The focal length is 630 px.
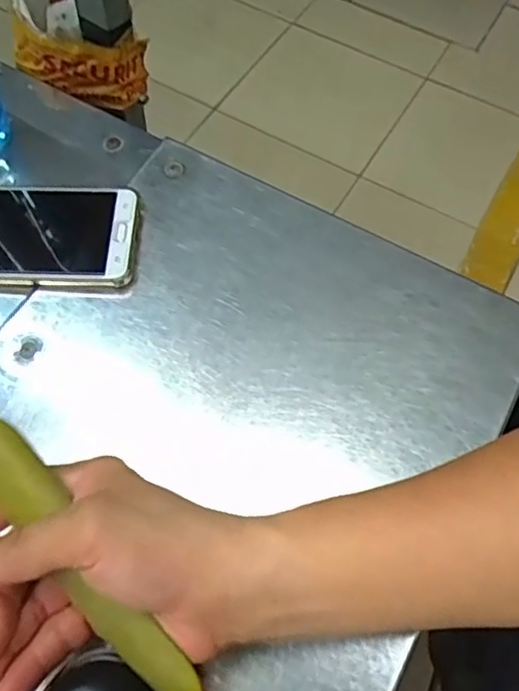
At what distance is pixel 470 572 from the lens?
278mm

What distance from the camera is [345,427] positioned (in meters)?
0.385

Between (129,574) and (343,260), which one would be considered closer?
(129,574)

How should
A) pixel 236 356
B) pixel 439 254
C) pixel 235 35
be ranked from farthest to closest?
pixel 235 35 > pixel 439 254 > pixel 236 356

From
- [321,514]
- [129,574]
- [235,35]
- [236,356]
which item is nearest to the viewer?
[129,574]

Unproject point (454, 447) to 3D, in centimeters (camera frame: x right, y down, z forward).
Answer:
(11.5, 6.0, 37.7)

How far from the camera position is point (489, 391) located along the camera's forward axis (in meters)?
0.395

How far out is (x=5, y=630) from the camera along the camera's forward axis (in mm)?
281

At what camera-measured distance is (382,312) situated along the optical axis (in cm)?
41.4

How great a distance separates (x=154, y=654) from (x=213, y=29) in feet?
5.253

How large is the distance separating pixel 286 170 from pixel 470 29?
66.0 cm

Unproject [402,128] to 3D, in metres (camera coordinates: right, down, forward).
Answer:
(0.364, -0.553, 1.604)

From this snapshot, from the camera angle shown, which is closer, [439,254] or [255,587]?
[255,587]

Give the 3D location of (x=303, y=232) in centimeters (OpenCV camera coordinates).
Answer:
(3.1, -7.8, 43.7)

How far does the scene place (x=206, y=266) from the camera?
0.425 meters

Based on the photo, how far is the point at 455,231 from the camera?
1406mm

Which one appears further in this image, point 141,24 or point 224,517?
point 141,24

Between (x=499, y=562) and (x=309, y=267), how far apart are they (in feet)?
0.717

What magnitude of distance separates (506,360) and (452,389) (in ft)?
0.138

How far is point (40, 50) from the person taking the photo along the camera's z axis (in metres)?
0.488

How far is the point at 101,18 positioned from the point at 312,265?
247 millimetres

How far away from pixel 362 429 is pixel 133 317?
16.2 cm

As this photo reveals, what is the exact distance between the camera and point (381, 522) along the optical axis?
0.286 metres
